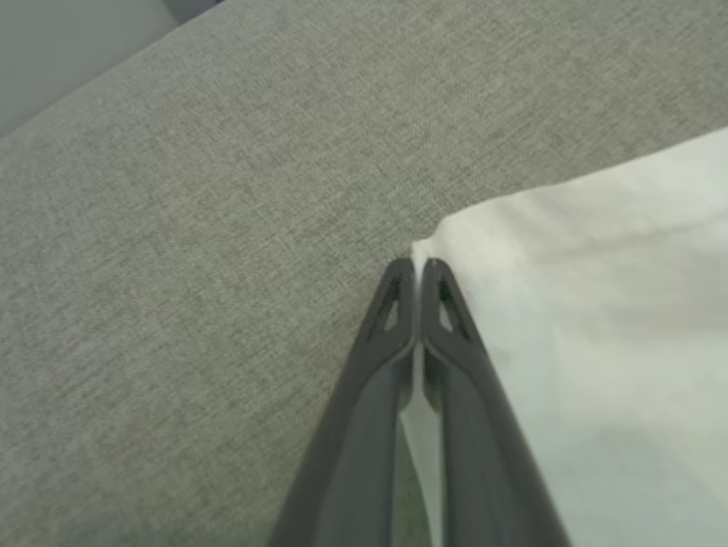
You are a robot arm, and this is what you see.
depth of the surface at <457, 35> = 5.3in
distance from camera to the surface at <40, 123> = 6.0in
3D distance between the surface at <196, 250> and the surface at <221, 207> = 0.5in
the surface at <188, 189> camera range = 5.0in
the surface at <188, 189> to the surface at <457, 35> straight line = 3.6in
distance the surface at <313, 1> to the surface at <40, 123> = 3.9in
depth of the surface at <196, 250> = 4.8in
